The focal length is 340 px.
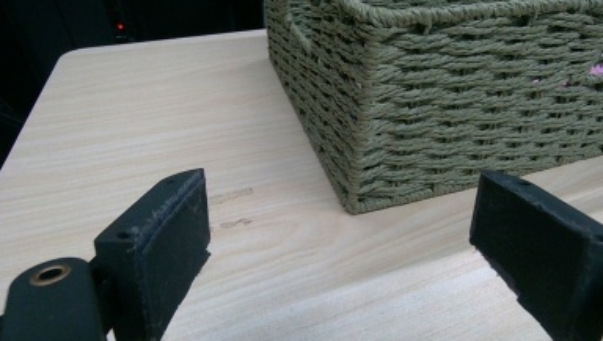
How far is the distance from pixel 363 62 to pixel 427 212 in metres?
0.114

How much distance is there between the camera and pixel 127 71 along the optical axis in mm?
381

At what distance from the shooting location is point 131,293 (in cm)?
6.8

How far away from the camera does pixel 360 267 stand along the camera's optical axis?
0.649 ft

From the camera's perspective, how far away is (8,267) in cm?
20.3

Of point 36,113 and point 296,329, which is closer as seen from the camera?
point 296,329

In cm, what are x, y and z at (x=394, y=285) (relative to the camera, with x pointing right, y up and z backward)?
(5.2, -6.4, -18.9)

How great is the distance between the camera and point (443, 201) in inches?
9.15

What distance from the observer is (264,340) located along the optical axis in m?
0.170

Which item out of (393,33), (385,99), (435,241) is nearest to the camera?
(393,33)

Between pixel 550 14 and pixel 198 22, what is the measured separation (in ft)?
3.808

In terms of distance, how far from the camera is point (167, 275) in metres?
0.077

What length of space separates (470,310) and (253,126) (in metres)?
0.213

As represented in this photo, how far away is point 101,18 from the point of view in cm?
90.4

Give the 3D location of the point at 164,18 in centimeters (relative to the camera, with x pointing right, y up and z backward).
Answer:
(-44.5, 49.5, -110.9)

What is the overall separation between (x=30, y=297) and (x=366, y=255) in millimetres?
171

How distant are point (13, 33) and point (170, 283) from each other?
3.665 feet

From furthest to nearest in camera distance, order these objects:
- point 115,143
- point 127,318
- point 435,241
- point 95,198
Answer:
point 115,143
point 95,198
point 435,241
point 127,318

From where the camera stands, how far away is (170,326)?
17.6 centimetres

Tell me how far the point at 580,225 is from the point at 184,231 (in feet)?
0.290

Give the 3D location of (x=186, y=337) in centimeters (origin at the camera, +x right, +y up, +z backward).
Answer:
(-5.7, -8.3, -17.2)

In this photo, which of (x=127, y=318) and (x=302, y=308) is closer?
(x=127, y=318)

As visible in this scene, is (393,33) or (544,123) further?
(544,123)
